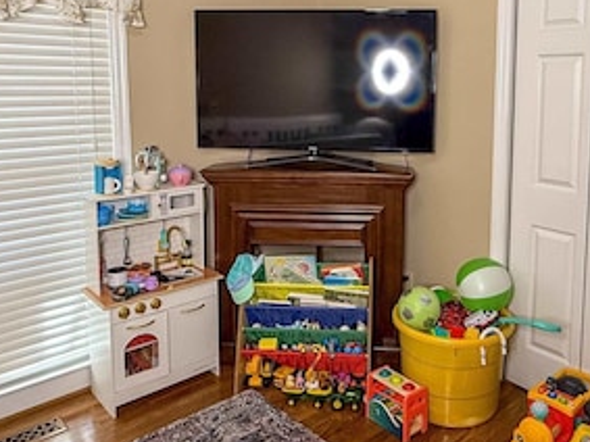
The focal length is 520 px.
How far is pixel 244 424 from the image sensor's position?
244cm

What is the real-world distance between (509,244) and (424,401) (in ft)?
2.61

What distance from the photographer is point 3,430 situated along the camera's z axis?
2.56 meters

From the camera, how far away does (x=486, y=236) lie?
2.45m

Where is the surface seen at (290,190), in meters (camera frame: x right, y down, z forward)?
(0.00, -0.17, 2.59)

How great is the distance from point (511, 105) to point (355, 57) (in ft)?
2.63

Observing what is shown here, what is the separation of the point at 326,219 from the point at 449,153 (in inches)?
27.5

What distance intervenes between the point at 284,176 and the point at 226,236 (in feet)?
1.42

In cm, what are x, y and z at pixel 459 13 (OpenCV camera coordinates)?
(80, -101, 231)

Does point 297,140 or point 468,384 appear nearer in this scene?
point 468,384

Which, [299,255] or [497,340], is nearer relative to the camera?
[497,340]

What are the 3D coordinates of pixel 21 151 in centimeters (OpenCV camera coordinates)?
(-113, -32, 238)

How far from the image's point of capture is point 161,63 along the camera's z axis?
2.60 meters

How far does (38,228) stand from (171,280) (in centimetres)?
62

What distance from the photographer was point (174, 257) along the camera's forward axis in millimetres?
2804

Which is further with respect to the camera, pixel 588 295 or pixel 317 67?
pixel 317 67

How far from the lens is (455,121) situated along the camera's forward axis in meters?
2.45

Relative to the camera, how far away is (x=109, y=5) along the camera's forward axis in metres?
2.37

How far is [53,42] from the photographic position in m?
2.34

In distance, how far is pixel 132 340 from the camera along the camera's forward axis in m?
2.56

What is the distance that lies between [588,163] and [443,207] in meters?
0.76
